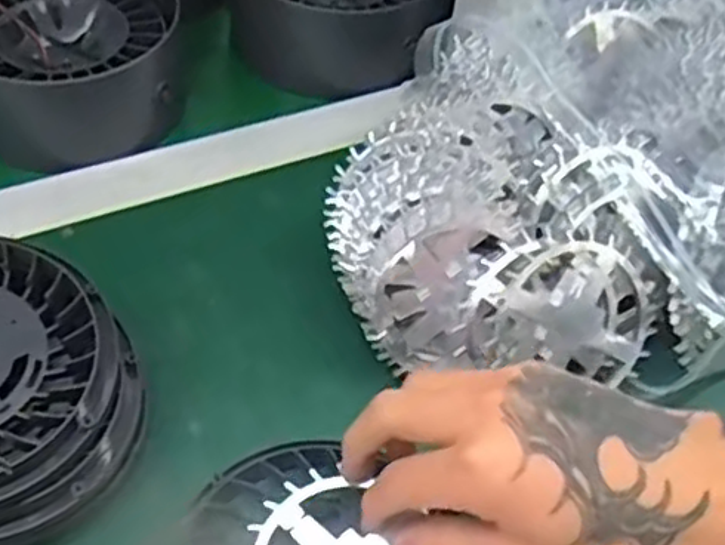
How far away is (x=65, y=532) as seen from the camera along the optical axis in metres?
0.36

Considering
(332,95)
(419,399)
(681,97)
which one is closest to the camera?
(419,399)

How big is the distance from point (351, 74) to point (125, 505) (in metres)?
0.34

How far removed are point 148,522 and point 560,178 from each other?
0.25 metres

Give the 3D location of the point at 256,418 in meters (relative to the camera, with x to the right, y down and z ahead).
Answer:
(-0.050, 0.068, 0.403)

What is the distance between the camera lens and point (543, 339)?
1.375 ft

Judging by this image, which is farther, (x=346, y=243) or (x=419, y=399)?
(x=346, y=243)

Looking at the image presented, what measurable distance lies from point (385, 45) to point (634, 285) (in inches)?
10.07

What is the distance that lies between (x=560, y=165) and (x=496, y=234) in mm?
53

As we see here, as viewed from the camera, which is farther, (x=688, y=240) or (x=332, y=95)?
(x=332, y=95)

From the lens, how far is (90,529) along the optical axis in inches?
14.12

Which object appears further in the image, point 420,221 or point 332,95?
point 332,95

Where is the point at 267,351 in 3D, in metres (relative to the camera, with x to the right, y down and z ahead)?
(-0.047, 0.039, 0.430)

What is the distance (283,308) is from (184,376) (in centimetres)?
6.3

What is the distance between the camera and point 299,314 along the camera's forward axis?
44.2 cm

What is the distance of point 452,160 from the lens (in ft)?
1.44

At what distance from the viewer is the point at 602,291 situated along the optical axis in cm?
42.6

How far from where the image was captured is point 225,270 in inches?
18.37

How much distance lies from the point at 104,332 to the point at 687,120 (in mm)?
314

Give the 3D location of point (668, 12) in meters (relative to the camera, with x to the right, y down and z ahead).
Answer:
(0.181, -0.153, 0.550)

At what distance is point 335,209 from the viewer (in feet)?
1.45

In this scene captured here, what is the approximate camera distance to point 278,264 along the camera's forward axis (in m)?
0.47

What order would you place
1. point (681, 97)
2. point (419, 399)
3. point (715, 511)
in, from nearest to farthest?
point (715, 511) → point (419, 399) → point (681, 97)
